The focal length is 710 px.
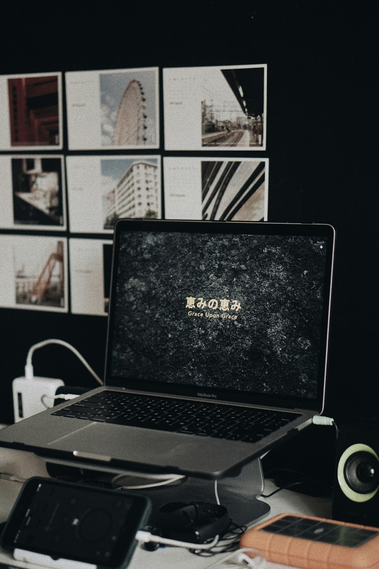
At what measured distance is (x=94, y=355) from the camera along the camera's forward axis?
1.53m

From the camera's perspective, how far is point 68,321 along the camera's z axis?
1558mm

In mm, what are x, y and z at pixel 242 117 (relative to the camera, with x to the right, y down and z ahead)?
(99, -310, 1321)

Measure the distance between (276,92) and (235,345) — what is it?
47 cm

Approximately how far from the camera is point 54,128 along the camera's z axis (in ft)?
4.97

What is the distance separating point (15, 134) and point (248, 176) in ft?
1.83

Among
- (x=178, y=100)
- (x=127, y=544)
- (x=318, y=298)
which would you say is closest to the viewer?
(x=127, y=544)

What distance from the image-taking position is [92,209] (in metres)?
1.50

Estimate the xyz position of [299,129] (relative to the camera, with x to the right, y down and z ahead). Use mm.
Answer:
(198, -279, 1281)

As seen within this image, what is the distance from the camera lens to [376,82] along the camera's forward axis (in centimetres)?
121

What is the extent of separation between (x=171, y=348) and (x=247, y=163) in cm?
38

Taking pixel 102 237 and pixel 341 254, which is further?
pixel 102 237

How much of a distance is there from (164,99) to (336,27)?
1.16 feet

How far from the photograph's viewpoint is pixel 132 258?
1.29 m

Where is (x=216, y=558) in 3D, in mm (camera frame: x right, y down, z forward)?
(38, 379, 985)

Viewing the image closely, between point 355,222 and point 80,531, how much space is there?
2.26 ft

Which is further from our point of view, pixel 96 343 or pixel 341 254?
pixel 96 343

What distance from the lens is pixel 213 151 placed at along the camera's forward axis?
53.7 inches

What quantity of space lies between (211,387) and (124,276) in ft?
0.85

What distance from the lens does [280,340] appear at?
117 cm

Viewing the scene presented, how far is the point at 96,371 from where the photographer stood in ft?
5.01

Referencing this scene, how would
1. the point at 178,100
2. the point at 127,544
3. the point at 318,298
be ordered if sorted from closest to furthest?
the point at 127,544
the point at 318,298
the point at 178,100
